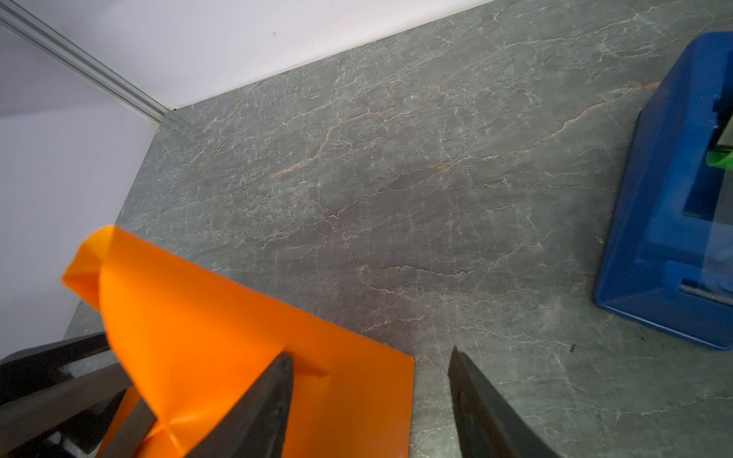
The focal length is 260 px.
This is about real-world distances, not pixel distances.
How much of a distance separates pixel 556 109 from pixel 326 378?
0.892 feet

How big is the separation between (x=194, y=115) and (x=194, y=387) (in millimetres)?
596

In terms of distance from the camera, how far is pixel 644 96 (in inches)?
8.12

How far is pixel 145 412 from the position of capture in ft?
0.400

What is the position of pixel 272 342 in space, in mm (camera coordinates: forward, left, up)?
(88, 34, -40)

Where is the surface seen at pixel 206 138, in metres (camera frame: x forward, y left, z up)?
(0.475, 0.304, 0.141)

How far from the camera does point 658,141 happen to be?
0.504 feet

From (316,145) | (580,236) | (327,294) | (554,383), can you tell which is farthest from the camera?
(316,145)

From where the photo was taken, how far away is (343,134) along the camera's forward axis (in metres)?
0.331

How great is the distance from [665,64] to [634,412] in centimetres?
24.7

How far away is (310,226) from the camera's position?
303 mm

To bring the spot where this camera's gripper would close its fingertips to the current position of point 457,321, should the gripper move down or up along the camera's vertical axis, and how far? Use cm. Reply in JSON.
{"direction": "down", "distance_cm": 2.6}

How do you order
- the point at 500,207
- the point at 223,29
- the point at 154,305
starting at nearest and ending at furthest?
the point at 154,305 < the point at 500,207 < the point at 223,29

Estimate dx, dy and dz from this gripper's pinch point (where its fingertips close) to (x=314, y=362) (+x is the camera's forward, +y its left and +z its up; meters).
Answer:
(0.002, 0.020, 0.000)

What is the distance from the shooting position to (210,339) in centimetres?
8.0

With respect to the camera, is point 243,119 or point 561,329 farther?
point 243,119

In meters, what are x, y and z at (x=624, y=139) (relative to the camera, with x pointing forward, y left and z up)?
(0.202, -0.200, 0.060)

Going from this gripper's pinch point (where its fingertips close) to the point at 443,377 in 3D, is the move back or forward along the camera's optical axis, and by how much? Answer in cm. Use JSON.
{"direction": "forward", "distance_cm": 10.4}

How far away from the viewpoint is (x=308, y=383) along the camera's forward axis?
95 millimetres

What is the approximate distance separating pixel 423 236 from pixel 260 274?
20.0 centimetres

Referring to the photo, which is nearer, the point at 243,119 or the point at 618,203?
the point at 618,203

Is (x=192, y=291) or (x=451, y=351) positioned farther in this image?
(x=451, y=351)

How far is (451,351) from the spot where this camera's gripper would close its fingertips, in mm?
133

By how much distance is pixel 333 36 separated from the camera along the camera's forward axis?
15.61 inches

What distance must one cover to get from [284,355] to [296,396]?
0.65 inches

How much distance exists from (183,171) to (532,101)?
54.4 cm

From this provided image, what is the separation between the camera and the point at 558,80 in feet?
0.786
